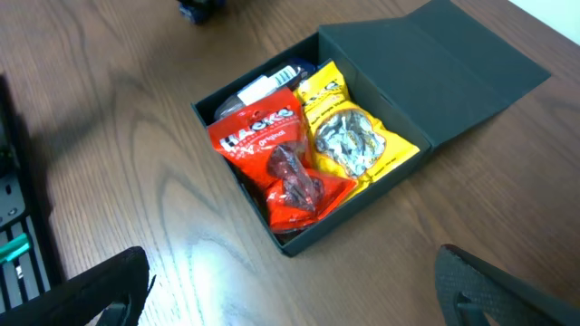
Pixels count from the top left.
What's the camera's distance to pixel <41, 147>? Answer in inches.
approx. 17.3 inches
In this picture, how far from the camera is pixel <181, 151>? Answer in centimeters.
approx. 41.0 centimeters
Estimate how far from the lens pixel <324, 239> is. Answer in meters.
approx. 0.344 meters
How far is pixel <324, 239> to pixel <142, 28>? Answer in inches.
approx. 18.5 inches
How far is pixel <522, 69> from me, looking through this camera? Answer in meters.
approx. 0.399 meters
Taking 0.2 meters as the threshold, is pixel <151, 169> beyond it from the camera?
yes
